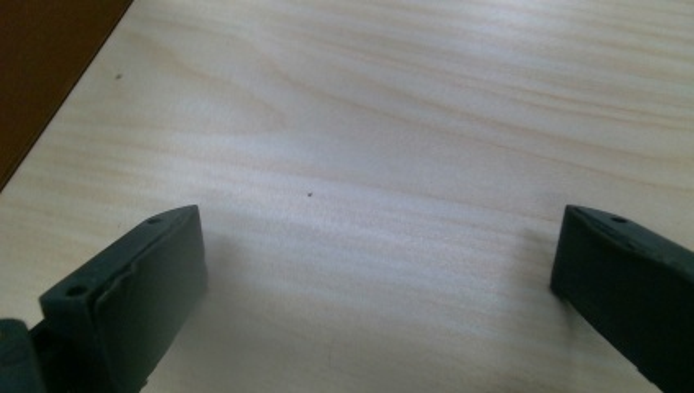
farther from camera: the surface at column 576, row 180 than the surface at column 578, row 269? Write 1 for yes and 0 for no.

1

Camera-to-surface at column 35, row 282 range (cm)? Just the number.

10.0

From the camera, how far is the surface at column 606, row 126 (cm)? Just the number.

12.0

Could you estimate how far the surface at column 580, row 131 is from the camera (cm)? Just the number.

11.9

